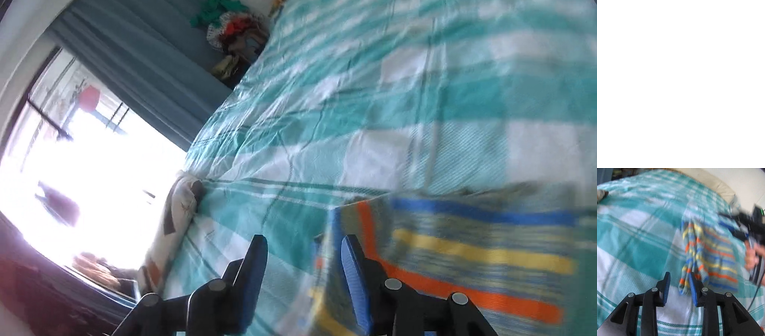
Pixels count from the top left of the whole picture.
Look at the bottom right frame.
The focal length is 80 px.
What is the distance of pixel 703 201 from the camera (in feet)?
2.452

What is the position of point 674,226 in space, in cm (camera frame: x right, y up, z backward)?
(-2.0, 7.8, -23.9)

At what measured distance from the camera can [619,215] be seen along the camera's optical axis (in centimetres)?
17.2

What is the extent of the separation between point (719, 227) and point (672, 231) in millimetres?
308

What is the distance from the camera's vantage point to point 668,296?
0.126m

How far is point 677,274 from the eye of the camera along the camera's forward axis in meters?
0.157

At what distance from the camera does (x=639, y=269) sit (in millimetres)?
129

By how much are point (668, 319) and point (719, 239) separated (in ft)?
1.094

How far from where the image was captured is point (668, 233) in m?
0.213

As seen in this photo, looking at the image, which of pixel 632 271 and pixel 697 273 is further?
pixel 697 273

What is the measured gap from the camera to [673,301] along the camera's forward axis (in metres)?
0.125

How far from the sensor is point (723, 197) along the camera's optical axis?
1.106 m

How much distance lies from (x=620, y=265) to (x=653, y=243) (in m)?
0.087

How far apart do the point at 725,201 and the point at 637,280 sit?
5.506 ft

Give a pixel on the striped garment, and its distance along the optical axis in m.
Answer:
(710, 257), 0.227 m

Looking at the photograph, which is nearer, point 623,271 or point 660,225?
point 623,271

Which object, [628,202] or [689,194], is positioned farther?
[689,194]

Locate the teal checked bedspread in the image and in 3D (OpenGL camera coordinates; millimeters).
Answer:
(629,235), at (-121, 39, -154)

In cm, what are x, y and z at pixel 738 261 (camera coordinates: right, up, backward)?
(27.2, -4.3, -30.6)
